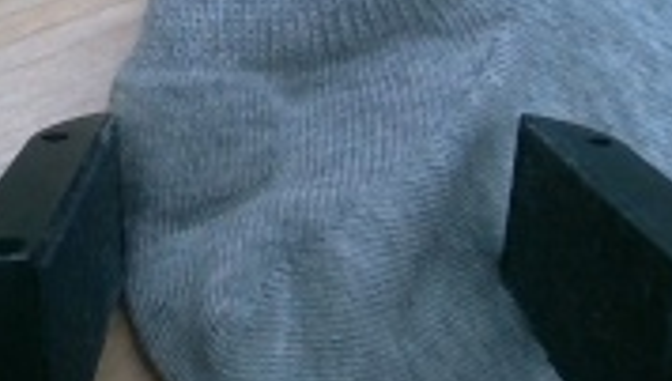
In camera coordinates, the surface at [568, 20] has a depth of 0.12 meters.
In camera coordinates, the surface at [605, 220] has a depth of 0.08 meters.
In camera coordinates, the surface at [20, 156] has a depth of 0.08 meters.
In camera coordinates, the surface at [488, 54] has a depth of 0.11 meters.
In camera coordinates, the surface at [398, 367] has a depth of 0.09 meters.
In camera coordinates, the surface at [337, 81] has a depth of 0.10 meters.
